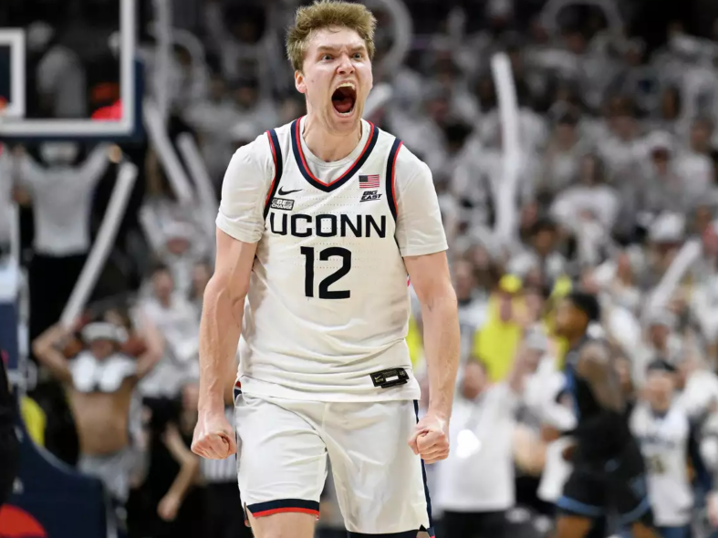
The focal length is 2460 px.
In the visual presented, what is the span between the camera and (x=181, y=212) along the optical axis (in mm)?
25229

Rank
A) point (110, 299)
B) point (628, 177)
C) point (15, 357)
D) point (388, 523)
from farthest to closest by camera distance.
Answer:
point (628, 177) > point (110, 299) > point (15, 357) > point (388, 523)

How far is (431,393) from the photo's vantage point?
8.70m

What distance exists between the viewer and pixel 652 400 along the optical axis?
18210 mm

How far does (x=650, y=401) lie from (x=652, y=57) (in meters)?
15.4

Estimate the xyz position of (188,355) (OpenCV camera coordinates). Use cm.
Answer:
(-143, 72, 2061)

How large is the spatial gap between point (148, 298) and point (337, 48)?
13.7 meters

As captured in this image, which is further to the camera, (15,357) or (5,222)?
(5,222)

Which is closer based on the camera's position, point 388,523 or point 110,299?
point 388,523

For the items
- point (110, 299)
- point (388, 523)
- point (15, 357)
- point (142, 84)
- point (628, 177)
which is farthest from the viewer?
point (628, 177)

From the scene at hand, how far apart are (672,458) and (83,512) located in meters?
4.85

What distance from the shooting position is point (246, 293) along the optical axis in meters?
8.76

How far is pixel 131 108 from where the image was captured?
60.9ft

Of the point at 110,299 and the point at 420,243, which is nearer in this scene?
the point at 420,243

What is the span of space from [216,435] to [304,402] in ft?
1.15

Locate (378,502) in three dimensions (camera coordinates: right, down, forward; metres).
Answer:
(0.07, 0.80, 8.46)

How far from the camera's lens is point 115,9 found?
2111 centimetres

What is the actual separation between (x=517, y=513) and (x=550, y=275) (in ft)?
16.9

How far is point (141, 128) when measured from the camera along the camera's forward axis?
18310 millimetres

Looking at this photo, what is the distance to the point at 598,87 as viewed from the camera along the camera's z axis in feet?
105

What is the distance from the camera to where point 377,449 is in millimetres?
8505

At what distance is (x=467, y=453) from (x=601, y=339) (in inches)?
57.9

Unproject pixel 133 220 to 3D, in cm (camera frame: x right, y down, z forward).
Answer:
(-233, -50, 2541)
